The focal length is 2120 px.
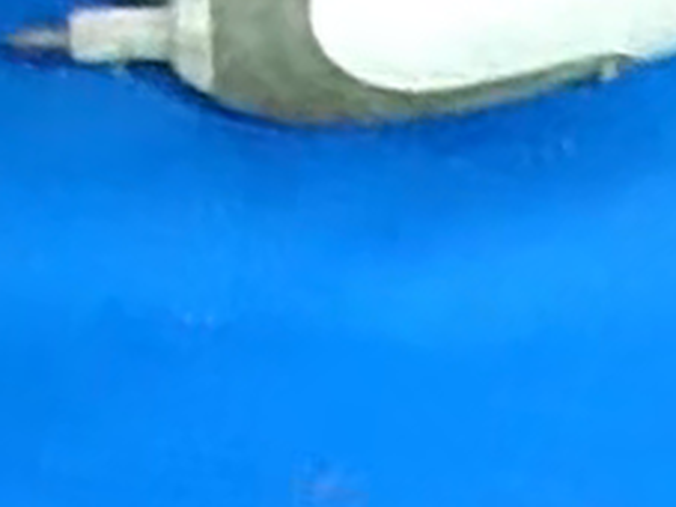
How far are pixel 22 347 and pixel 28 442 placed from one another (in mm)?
16

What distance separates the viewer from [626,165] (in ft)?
1.059

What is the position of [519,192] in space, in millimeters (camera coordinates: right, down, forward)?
(27, -9, 321)

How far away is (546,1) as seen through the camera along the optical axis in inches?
12.25

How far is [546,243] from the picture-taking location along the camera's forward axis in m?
0.315

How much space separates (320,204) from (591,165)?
1.64 inches

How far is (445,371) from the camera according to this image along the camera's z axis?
305 mm

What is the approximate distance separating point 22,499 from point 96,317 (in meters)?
0.030

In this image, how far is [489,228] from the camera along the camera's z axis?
1.041 feet

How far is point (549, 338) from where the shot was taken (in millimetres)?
306

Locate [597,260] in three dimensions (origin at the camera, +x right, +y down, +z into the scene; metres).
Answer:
(0.038, 0.001, 0.313)

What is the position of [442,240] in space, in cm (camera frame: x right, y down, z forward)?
(1.5, -0.2, 31.7)

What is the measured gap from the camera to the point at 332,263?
0.316 m

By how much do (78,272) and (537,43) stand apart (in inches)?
2.94

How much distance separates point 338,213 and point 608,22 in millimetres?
50

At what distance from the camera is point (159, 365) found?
0.306 metres

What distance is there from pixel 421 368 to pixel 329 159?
38mm

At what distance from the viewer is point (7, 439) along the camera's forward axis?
0.298m
